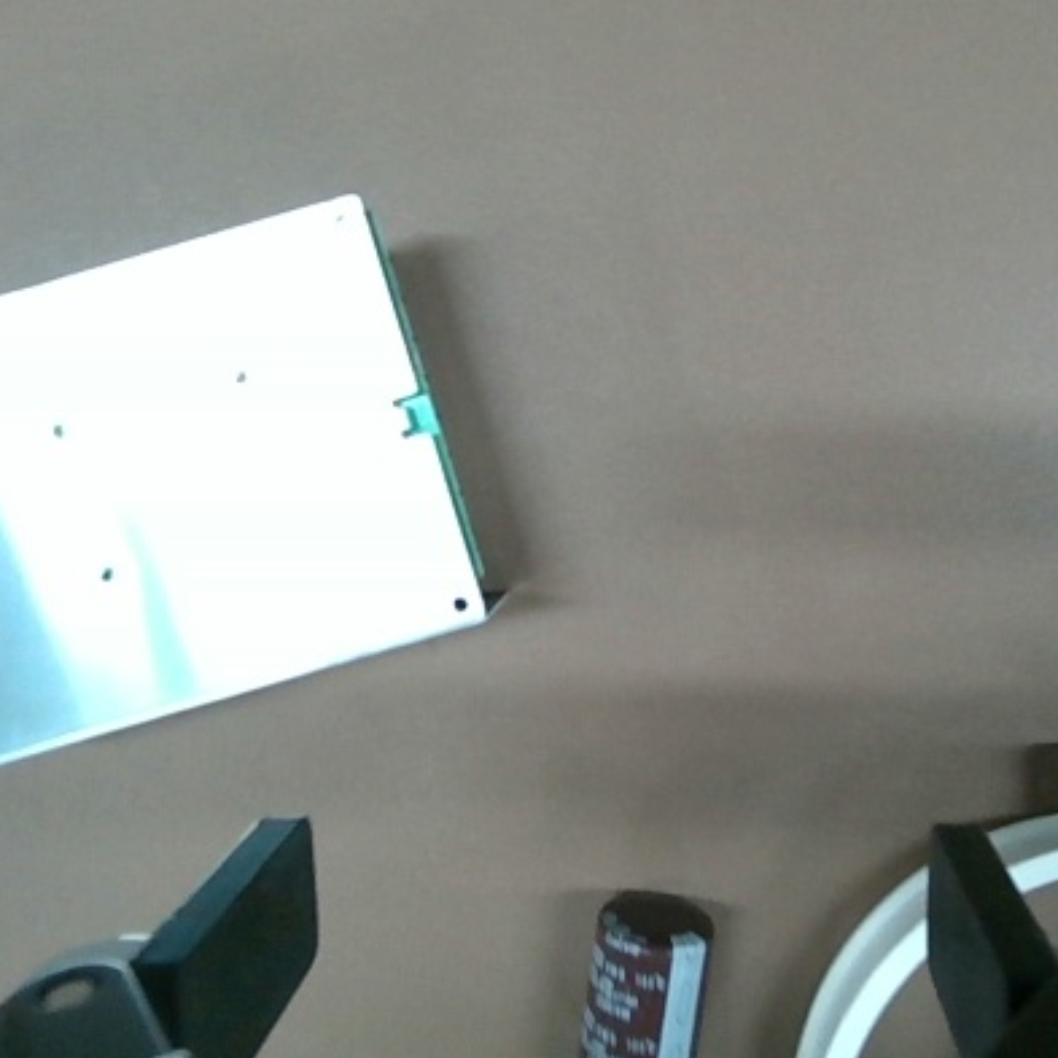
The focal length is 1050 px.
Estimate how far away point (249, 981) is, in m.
0.128
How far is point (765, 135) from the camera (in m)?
0.268
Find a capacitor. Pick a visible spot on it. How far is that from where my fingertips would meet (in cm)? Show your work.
Where the fingertips would meet: pixel (621, 880), depth: about 16.4 cm
Capacitor: pixel (652, 938), depth: about 25.5 cm
Ahead = object depth - fingertip depth = 25.5 - 16.4 = 9.1 cm
Right of the fingertips: about 0.2 cm
Down from the fingertips: about 4.9 cm
Distance = sqrt(ahead^2 + right^2 + down^2) = sqrt(9.1^2 + 0.2^2 + 4.9^2) = 10.3 cm
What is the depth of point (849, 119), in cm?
26.9
